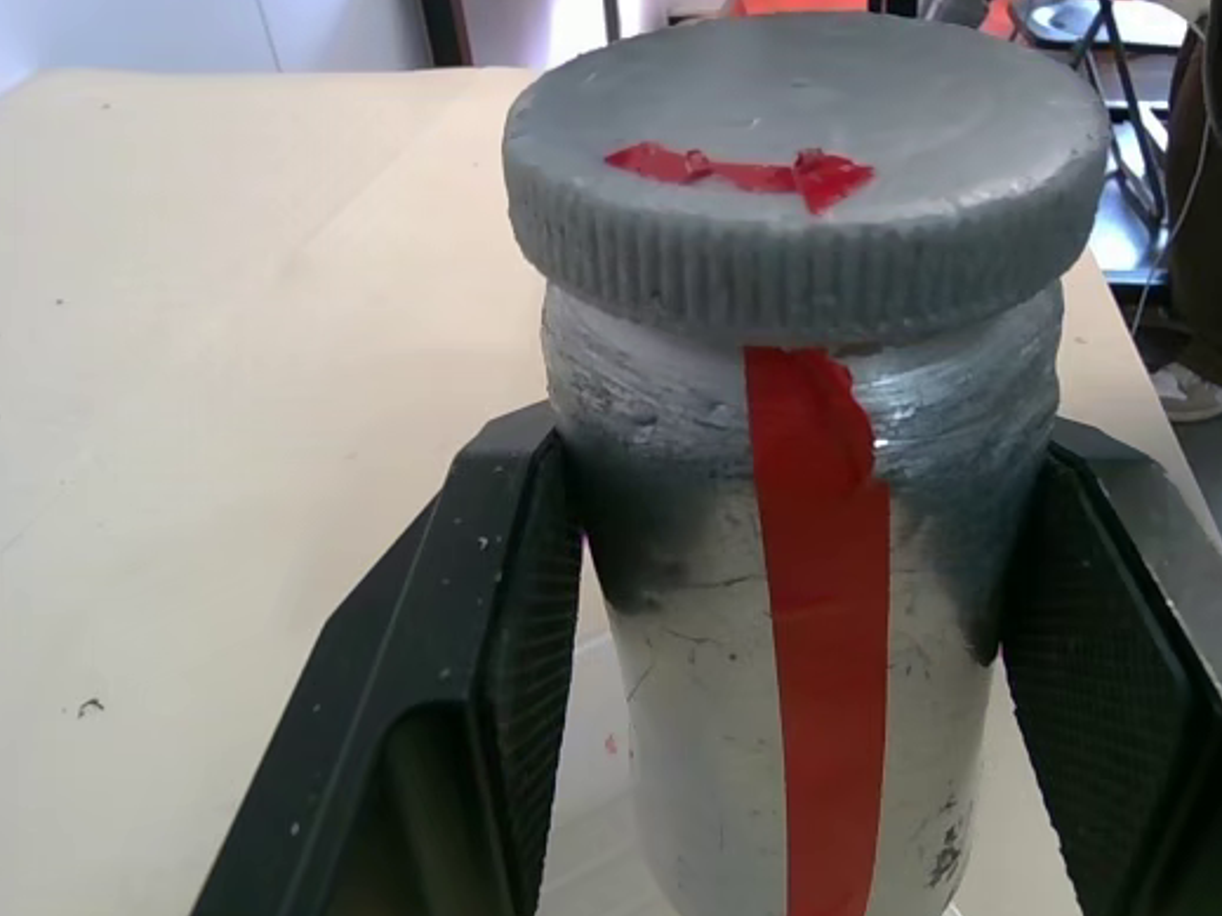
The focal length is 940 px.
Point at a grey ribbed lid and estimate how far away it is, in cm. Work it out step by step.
Location: (985, 140)
Edges: (507, 180), (1103, 180)
Span in the image = 1103 − 507 = 596 px
Actual span ≈ 4.2 cm
Distance from the camera = focal length × actual span ÷ span in the image = 940 × 4.2 ÷ 596 = 6.6 cm
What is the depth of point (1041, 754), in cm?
8.0
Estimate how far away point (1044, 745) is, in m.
0.079
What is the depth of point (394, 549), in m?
0.070
